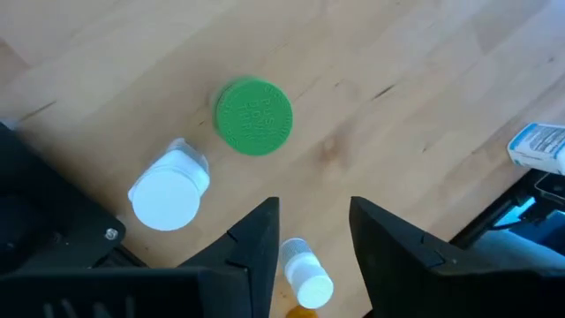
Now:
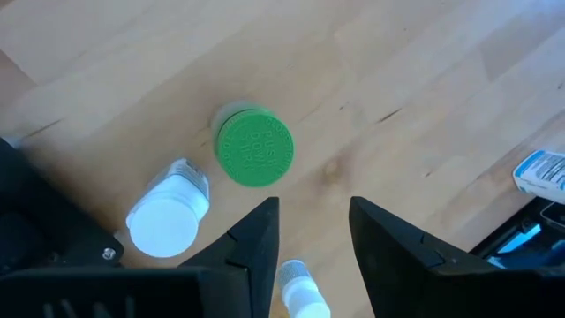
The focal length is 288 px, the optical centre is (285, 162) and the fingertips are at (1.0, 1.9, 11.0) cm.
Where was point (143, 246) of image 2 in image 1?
[146, 220]
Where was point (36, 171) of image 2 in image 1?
[35, 153]
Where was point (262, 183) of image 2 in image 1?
[262, 151]
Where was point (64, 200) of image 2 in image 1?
[65, 181]
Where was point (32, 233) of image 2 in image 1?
[33, 214]
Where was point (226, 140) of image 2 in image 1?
[225, 108]
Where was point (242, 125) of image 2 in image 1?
[240, 93]
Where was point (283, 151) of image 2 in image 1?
[282, 119]
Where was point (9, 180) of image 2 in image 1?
[8, 161]
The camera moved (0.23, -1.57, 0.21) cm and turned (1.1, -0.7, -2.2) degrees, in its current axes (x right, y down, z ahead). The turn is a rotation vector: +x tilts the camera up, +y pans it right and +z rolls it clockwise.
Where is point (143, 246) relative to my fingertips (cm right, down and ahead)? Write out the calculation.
Match in image 1: (146, 220)
Lens distortion: small
Without the rotation = (146, 220) rotated by (-1.1, 0.7, 2.2) degrees = (148, 220)
Disparity in y = 220 − 246 = -26 px
Pixels from centre = 220 − 162 = 58 px
Depth = (focal length × move down − pixels from centre × move ahead) / disparity = (288 × (-1.57) − 58 × 0.21) / (-26) = (-452.16 − 12.18) / (-26) = -464.34 / (-26) = 17.9 cm
Right of the camera ≈ -8.9 cm
Down from the camera ≈ 5.3 cm
From the fingertips = (right, down, depth) − fingertips = (-8.9, 5.3, 17.9) − (1.0, 1.9, 11.0) = (-9.9, 3.4, 6.9) cm
Would closing now pinch that exact spot? no
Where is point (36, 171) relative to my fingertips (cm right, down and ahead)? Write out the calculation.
Match in image 1: (35, 153)
Lens distortion: small
Without the rotation = (35, 153) rotated by (-1.1, 0.7, 2.2) degrees = (42, 149)
Disparity in y = 149 − 171 = -22 px
Pixels from centre = 149 − 162 = -13 px
Depth = (focal length × move down − pixels from centre × move ahead) / disparity = (288 × (-1.57) − (-13) × 0.21) / (-22) = (-452.16 − (-2.73)) / (-22) = -449.43 / (-22) = 20.4 cm
Right of the camera ≈ -17.9 cm
Down from the camera ≈ 0.7 cm
From the fingertips = (right, down, depth) − fingertips = (-17.9, 0.7, 20.4) − (1.0, 1.9, 11.0) = (-18.9, -1.2, 9.4) cm
Would closing now pinch that exact spot? no
